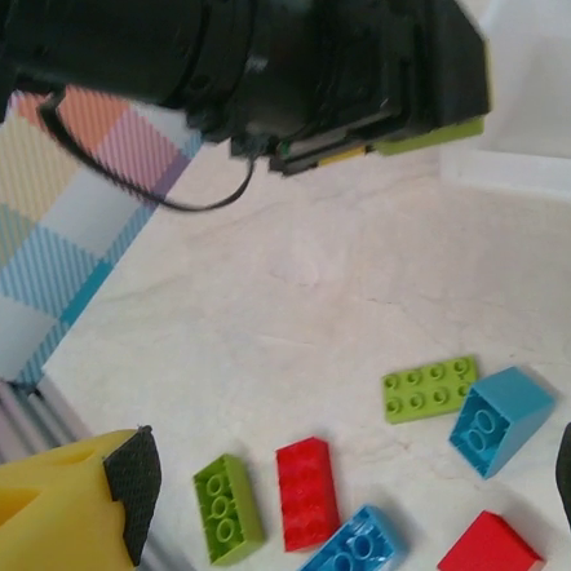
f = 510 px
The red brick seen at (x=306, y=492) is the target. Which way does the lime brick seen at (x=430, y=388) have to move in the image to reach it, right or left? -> left
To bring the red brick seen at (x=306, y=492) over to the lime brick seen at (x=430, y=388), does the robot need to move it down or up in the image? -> up
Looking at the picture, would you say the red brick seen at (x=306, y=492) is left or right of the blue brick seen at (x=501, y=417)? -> left
